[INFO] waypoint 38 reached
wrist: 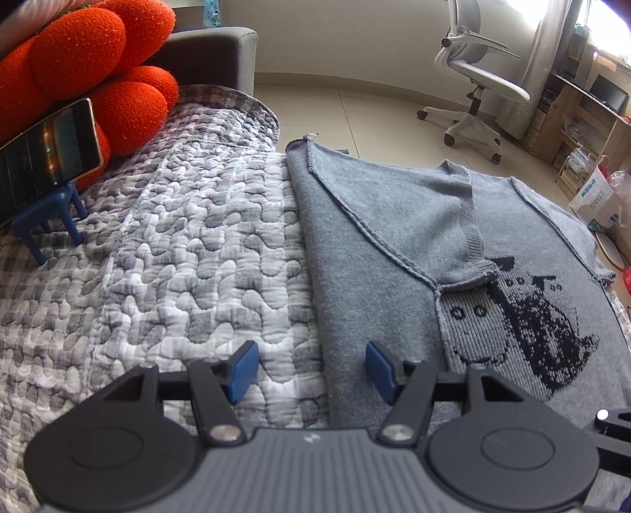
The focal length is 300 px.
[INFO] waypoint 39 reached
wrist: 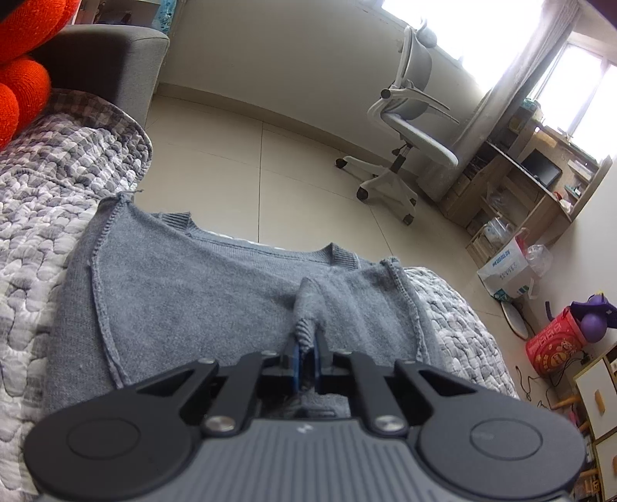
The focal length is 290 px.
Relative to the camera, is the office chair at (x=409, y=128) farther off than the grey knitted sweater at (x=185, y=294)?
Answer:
Yes.
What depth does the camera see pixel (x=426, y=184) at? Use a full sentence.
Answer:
From the lens, pixel (x=426, y=184) is about 2063 millimeters away.
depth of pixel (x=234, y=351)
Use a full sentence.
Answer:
From the lens, pixel (x=234, y=351) is about 157 millimeters away.
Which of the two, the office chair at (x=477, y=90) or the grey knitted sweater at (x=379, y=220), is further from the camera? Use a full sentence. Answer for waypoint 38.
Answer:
Given the office chair at (x=477, y=90) and the grey knitted sweater at (x=379, y=220), the farther one from the lens is the office chair.
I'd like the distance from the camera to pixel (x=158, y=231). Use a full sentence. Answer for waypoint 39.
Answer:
From the lens, pixel (x=158, y=231) is about 194 millimeters away.
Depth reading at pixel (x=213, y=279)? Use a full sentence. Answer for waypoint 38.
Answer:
The camera is separated from pixel (x=213, y=279) by 200 millimeters.
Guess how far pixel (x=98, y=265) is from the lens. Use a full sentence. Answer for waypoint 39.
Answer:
The range from the camera to pixel (x=98, y=265) is 140 millimeters.
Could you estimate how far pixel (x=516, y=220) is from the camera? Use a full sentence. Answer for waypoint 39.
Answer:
The camera sees pixel (x=516, y=220) at a depth of 1677 millimeters.
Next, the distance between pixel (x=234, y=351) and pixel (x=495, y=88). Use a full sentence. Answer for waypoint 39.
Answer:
As the crow flies, pixel (x=234, y=351) to pixel (x=495, y=88) is 2375 millimeters.
